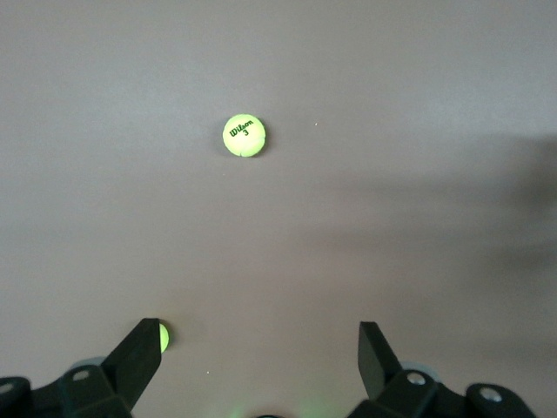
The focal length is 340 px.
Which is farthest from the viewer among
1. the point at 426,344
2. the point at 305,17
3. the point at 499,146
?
the point at 426,344

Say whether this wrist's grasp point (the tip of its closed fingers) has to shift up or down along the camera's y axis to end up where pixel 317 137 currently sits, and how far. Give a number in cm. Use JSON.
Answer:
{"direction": "up", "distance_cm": 19.3}

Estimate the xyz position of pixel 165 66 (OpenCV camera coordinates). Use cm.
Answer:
(-19.5, -24.7, 56.7)

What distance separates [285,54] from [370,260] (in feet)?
1.291

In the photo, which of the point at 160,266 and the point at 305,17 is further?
the point at 160,266

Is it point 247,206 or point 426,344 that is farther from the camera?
point 426,344

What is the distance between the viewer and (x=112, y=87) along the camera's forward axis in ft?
1.888

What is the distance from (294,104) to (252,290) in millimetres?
349

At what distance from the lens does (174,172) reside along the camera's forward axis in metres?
0.603

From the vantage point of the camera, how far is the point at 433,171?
1.950ft

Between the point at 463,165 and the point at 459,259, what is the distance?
0.578ft

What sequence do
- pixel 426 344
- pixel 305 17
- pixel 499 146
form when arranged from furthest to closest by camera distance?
pixel 426 344 → pixel 499 146 → pixel 305 17

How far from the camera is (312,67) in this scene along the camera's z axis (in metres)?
0.564

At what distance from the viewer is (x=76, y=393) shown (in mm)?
103

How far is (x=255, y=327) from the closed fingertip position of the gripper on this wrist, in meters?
0.523

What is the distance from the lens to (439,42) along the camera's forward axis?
552 millimetres

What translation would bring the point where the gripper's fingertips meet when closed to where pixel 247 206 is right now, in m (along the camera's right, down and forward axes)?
(-0.051, -0.073, 0.449)

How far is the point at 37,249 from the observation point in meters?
0.635

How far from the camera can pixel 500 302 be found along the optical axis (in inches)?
25.26

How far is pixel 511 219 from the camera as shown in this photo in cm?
61.0

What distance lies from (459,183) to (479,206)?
0.194 ft

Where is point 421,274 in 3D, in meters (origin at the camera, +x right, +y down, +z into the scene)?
(0.264, 0.117, 0.633)

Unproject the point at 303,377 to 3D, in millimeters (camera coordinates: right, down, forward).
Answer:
(45, 334, 680)

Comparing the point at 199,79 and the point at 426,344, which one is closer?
the point at 199,79

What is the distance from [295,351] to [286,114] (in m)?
0.453

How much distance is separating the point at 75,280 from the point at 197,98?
420mm

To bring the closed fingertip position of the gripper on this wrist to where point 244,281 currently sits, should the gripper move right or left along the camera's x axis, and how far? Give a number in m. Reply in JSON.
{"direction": "left", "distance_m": 0.060}
